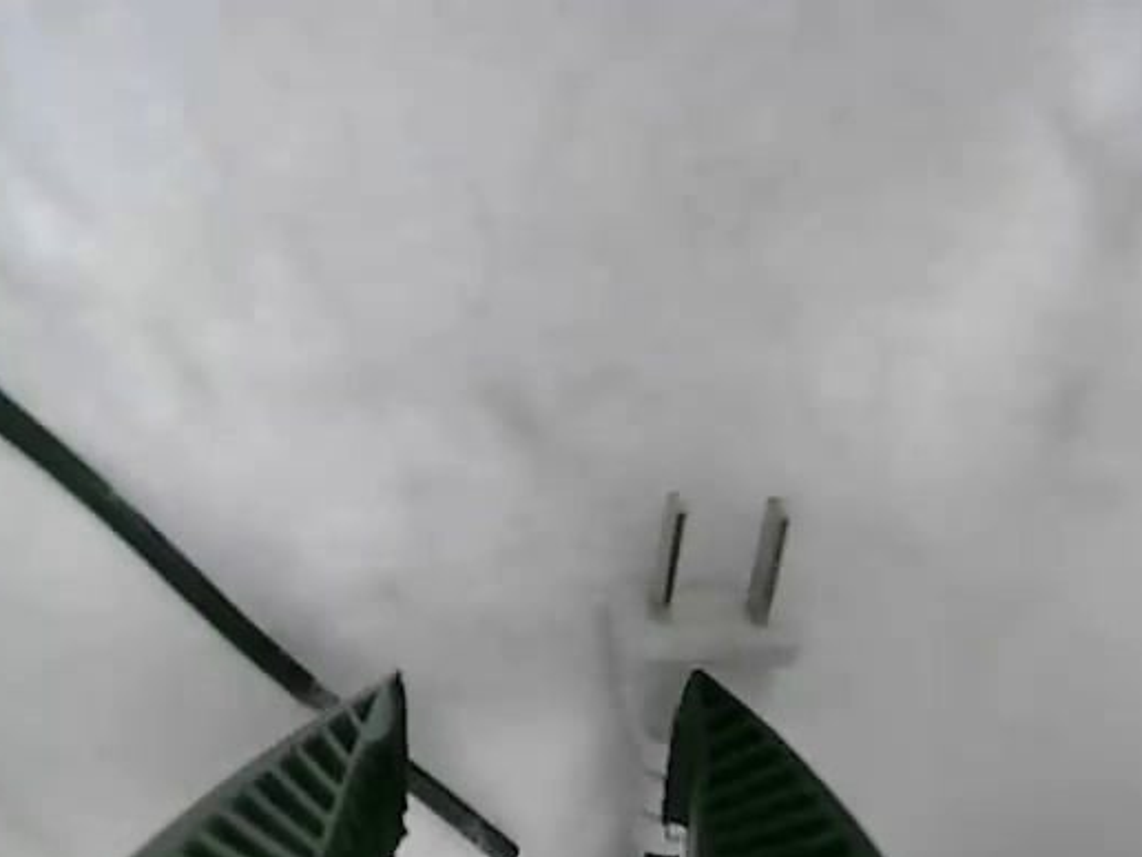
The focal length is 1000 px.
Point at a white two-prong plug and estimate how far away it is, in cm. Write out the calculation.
Pixel: (676, 630)
Edge pixels: (615, 677), (783, 665)
Apparent span = sqrt((783 - 615)^2 + (677 - 665)^2) = 168 px
True span: about 2.3 cm
Distance = focal length * true span / apparent span = 1000 * 2.3 / 168 = 13.7 cm
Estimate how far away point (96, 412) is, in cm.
11.8
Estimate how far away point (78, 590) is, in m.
0.13
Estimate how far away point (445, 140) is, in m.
0.10
